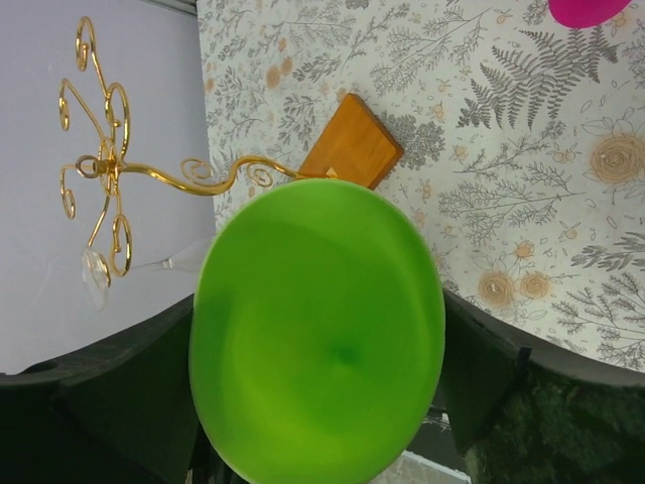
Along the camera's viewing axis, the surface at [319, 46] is 0.605 meters out.
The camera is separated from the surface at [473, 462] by 0.105 meters.
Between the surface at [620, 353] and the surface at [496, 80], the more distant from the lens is the surface at [496, 80].
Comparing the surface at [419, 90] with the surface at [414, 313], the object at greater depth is the surface at [419, 90].
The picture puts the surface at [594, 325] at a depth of 0.380 meters.
